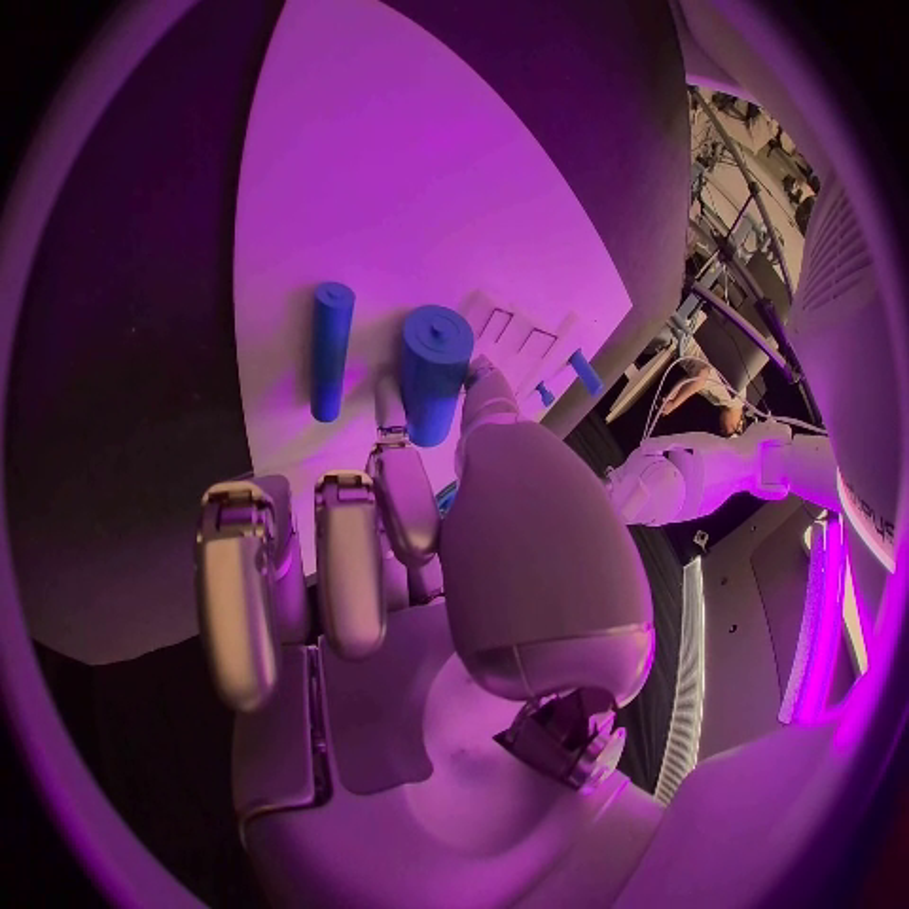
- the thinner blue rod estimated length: 4.8 cm
